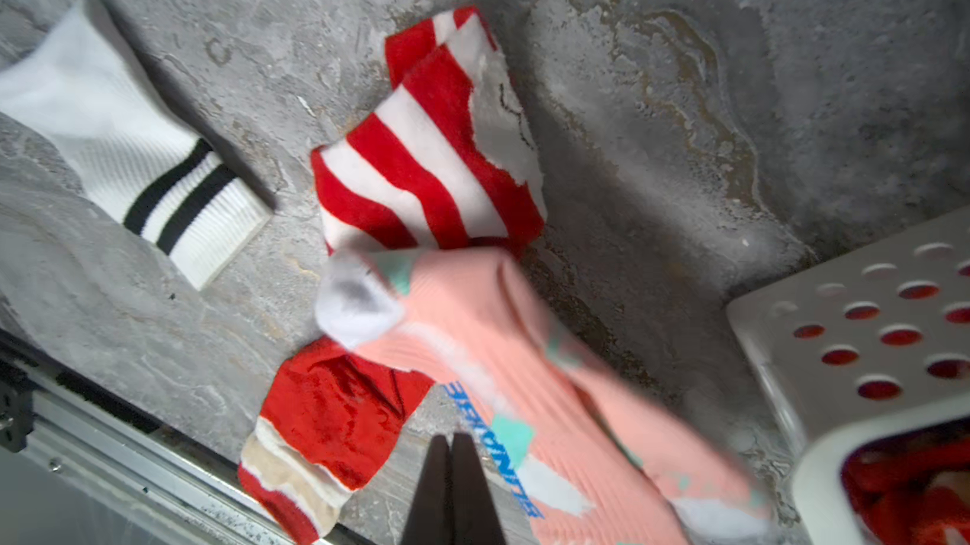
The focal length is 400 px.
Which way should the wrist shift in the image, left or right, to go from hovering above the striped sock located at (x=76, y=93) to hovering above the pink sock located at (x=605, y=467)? right
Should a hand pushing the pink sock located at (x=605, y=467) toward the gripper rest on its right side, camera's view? yes
